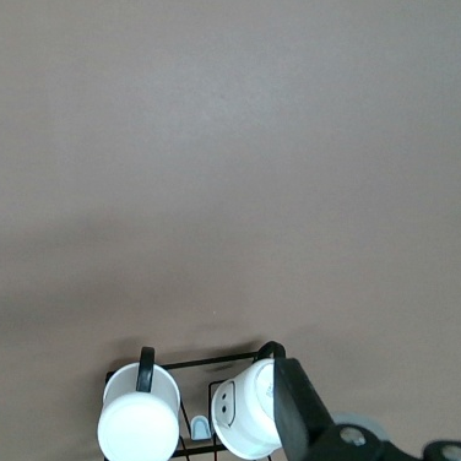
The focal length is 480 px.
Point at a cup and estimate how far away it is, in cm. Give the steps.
Pixel: (140, 423)
Opposite edges: (102, 410), (178, 410)
Apparent size = 178 − 102 = 76 px
Actual size ≈ 8.3 cm
Depth = focal length × actual size ÷ apparent size = 480 × 8.3 ÷ 76 = 52.4 cm
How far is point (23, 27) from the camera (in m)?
0.602
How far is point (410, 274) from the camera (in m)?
0.644
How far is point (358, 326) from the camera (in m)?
0.649
